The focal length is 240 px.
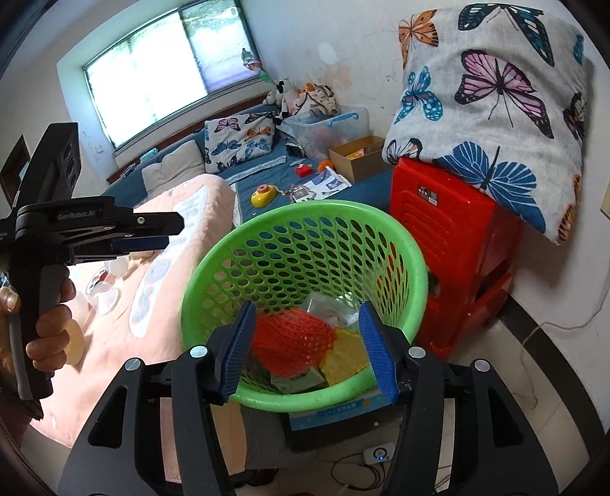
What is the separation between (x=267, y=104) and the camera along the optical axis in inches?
69.55

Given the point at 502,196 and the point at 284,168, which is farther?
the point at 284,168

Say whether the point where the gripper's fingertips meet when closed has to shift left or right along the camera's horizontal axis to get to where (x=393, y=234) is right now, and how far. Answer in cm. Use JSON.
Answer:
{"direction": "right", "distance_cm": 9.7}

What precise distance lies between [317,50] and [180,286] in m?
1.46

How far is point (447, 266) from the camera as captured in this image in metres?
0.44

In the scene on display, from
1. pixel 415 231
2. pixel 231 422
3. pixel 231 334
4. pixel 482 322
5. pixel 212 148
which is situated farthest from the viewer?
pixel 212 148

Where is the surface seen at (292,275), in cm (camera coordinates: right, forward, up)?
(-2.5, 39.8, -5.0)

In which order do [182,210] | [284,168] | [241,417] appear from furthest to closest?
[284,168], [182,210], [241,417]

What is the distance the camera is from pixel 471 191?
34.0 cm

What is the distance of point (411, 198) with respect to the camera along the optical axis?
1.579 feet

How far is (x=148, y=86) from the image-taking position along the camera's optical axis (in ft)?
5.82

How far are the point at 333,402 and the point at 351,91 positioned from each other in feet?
4.25

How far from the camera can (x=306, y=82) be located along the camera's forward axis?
141.1cm

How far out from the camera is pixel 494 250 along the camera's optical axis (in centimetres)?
38.4

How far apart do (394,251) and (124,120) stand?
3.19 metres

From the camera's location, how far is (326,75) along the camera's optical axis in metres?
1.14

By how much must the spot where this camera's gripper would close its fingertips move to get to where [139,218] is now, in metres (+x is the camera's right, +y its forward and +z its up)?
(-0.122, 0.008, 0.057)

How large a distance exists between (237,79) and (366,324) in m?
2.96

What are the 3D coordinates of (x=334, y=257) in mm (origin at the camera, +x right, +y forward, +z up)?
(44, 374, -18)

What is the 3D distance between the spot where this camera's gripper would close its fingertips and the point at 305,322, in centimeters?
18.8

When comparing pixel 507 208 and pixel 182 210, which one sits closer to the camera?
pixel 507 208

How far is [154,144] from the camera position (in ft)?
6.93

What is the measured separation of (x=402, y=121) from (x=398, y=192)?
21.0 centimetres

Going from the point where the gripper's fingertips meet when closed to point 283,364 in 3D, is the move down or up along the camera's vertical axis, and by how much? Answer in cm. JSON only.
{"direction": "down", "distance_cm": 11.8}

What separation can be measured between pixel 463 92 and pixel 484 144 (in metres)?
0.12

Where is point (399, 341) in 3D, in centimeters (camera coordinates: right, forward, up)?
(3.8, 8.5, -3.9)

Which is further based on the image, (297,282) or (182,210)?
(182,210)
